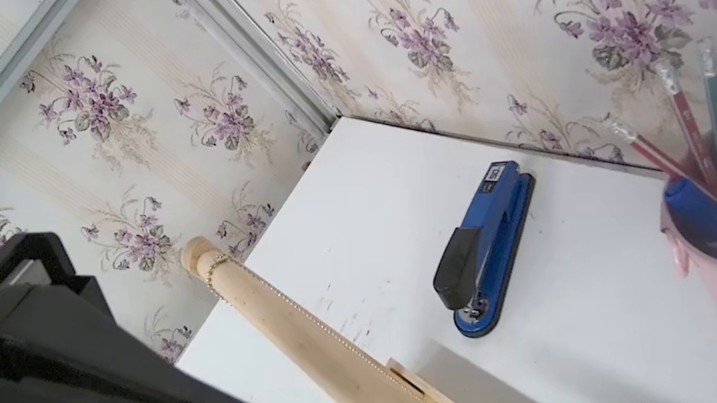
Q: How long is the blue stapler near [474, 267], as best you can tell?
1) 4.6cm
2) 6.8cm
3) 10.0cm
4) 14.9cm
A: 4
